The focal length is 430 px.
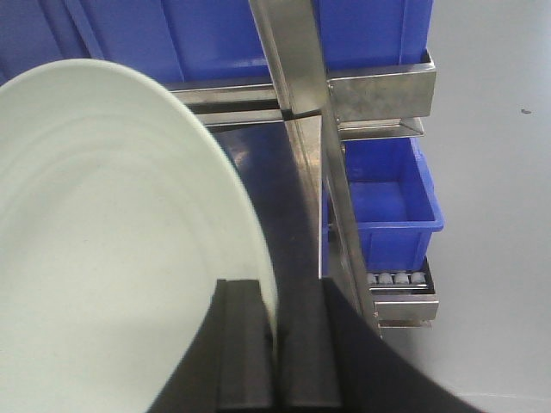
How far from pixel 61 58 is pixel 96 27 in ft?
0.357

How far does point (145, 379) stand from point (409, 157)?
1069mm

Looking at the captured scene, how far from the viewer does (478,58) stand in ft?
6.362

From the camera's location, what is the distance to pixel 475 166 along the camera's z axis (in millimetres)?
1483

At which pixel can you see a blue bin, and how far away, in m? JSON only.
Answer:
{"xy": [387, 194], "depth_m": 1.199}

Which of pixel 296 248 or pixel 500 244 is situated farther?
pixel 500 244

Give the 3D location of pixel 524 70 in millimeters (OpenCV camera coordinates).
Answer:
(1042, -511, 1794)

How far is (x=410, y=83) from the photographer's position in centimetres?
53.6

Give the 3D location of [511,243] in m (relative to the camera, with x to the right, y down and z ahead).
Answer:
(0.680, 0.147, 1.235)

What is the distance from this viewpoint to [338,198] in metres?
0.619

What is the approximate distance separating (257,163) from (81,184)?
0.331 metres

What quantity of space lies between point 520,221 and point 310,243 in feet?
3.753

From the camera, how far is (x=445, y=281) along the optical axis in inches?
47.26

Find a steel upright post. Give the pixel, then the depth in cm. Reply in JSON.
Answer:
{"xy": [297, 77], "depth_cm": 48.5}

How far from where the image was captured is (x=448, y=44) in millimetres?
2093

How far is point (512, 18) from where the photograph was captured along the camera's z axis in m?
2.106

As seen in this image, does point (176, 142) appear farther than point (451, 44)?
No

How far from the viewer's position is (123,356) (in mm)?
154

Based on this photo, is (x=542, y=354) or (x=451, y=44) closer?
(x=542, y=354)
